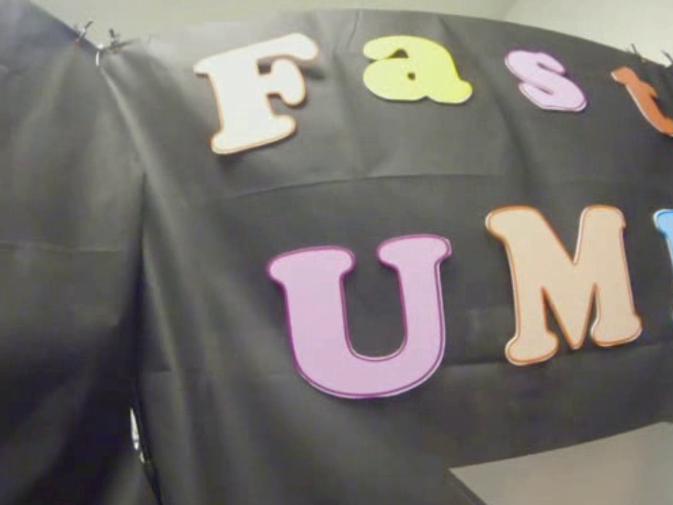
Q1. Compare the point at (99, 265) with the point at (190, 193): which one is closer to the camera?
1: the point at (99, 265)
2: the point at (190, 193)
A1. 1: the point at (99, 265)

Q2. Compare the point at (160, 464) with the point at (338, 60): which one is closer to the camera?
1: the point at (338, 60)
2: the point at (160, 464)
A2. 2: the point at (160, 464)

Q3. Depth estimate for the point at (356, 258), please.
1: 364 millimeters
2: 236 millimeters
3: 561 millimeters
A3. 3: 561 millimeters

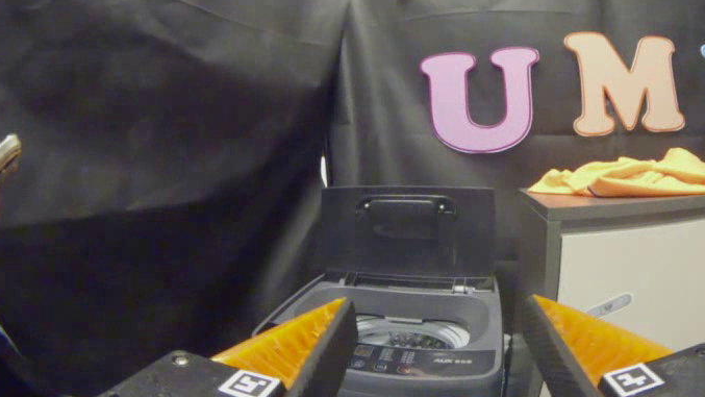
Q4. Compare the cabinet @ (668, 262) with the point at (300, 339): which one is closer to the camera?
1: the point at (300, 339)
2: the cabinet @ (668, 262)
A4. 1: the point at (300, 339)

Q5. Compare the point at (293, 89) with the point at (389, 203): which one is closer to the camera?
1: the point at (293, 89)
2: the point at (389, 203)
A5. 2: the point at (389, 203)

Q6. Depth estimate for the point at (261, 387), please.
1: 76 millimeters
2: 36 millimeters
A6. 1: 76 millimeters

